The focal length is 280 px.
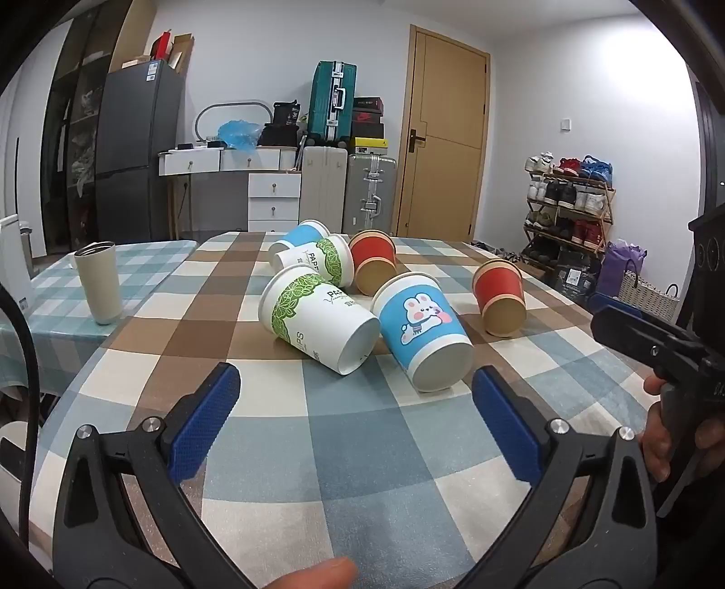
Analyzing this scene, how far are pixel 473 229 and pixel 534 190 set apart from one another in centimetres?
118.7

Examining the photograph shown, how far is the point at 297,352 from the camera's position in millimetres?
263

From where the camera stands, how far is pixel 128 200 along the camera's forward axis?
1.50 meters

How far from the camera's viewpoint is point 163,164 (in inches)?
59.10

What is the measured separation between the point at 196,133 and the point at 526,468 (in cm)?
265.3

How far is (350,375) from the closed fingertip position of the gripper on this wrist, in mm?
116

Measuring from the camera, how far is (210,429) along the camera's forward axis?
0.252 feet

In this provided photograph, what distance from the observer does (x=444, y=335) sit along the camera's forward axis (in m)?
0.20

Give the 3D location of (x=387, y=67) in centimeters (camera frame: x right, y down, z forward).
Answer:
(30.5, -222.3, 214.6)

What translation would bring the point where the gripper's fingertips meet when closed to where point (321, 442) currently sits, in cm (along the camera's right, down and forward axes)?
(-2.4, 7.1, 3.9)

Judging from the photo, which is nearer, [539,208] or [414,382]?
[414,382]

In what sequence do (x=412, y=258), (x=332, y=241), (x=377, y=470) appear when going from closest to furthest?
(x=377, y=470), (x=332, y=241), (x=412, y=258)

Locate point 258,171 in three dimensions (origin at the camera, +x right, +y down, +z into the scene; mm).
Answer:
(-681, -809, 1717)

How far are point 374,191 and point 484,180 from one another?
1.81m

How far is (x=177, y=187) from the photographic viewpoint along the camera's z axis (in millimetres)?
1981

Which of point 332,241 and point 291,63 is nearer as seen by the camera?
point 332,241

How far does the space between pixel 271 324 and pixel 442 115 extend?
122.52 inches

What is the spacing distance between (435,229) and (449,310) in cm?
283.0

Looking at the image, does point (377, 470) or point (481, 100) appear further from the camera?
point (481, 100)

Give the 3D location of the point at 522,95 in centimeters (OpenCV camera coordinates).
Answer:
(187.3, -218.1, 215.6)

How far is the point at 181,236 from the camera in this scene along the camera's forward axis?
2153 millimetres

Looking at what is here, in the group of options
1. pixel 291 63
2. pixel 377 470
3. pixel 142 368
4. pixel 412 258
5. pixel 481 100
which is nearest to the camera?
pixel 377 470

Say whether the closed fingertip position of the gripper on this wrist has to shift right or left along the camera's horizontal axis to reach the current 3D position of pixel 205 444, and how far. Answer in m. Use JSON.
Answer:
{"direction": "left", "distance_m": 0.050}

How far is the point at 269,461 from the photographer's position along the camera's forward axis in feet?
0.49

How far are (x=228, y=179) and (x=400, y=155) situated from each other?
1635 mm

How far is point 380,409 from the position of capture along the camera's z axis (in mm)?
204

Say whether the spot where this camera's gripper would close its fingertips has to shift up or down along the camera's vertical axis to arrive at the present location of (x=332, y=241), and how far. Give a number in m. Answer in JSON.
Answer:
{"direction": "up", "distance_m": 0.100}
